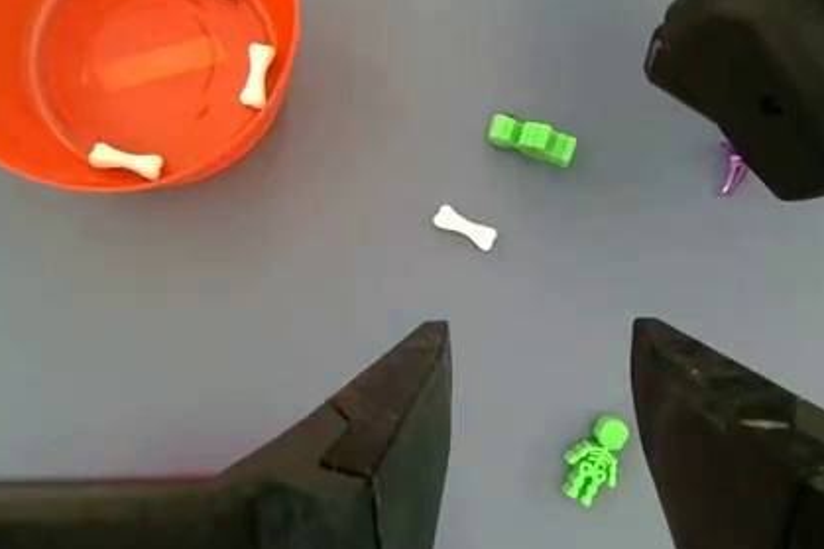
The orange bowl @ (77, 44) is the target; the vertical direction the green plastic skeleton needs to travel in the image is up.
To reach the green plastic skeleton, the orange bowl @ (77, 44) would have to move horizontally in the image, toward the right.
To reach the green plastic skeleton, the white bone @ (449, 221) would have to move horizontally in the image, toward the right.
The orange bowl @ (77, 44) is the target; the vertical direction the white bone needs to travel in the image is up.
